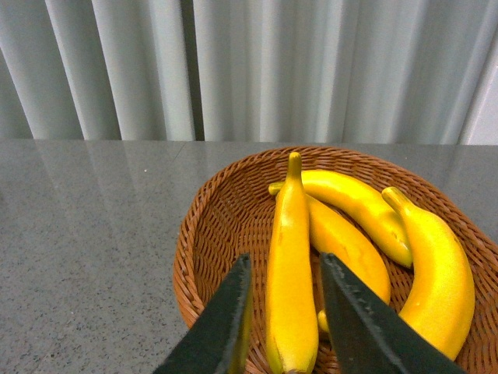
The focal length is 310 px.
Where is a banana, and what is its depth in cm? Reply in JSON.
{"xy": [291, 315], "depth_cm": 20.7}
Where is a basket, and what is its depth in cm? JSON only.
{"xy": [227, 224], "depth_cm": 34.3}
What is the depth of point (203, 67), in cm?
56.7
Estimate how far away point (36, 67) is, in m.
0.598
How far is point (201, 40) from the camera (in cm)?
54.1
